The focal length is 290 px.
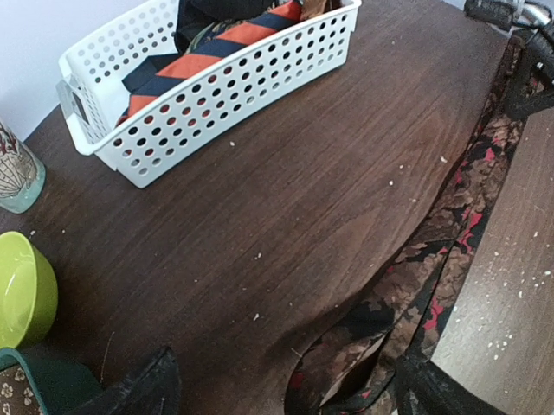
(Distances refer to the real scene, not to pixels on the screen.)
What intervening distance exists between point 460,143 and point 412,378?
26.5cm

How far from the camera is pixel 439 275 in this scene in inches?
8.03

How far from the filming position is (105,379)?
0.187 metres

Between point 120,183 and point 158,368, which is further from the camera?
point 120,183

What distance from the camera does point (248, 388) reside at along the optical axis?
186mm

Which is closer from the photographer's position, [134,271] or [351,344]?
[351,344]

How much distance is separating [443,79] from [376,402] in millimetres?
355

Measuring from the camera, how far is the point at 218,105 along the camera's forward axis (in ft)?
0.798

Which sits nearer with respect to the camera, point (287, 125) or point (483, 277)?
point (483, 277)

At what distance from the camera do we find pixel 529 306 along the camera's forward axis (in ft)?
0.629

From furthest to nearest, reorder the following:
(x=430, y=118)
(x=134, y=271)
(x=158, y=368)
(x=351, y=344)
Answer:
(x=430, y=118), (x=134, y=271), (x=351, y=344), (x=158, y=368)

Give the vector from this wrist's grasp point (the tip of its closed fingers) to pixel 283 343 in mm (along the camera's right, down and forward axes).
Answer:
(-2, 40, 106)

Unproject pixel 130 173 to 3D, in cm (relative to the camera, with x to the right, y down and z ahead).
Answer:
(-13.3, -3.7, 22.6)

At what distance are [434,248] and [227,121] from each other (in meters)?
0.214

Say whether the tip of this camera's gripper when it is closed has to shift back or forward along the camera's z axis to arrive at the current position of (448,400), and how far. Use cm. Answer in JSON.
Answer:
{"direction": "back", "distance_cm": 3.6}

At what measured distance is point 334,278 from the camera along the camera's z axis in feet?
0.710

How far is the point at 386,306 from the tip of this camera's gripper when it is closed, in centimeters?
11.5

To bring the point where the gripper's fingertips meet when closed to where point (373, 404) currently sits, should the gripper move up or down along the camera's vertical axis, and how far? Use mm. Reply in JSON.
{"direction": "down", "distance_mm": 75}

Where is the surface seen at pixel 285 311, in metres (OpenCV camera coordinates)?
(0.001, 0.071, 0.208)

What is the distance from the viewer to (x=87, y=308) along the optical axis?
0.695 feet

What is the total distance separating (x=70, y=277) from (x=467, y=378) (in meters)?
0.361

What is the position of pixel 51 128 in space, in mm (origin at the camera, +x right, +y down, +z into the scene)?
(-331, -125, 310)

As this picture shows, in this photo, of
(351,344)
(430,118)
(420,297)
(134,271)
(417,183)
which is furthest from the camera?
(430,118)

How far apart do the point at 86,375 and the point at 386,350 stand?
23.6 cm

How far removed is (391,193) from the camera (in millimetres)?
242

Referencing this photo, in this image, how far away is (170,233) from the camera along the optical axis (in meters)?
0.237

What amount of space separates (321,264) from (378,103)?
18.5cm
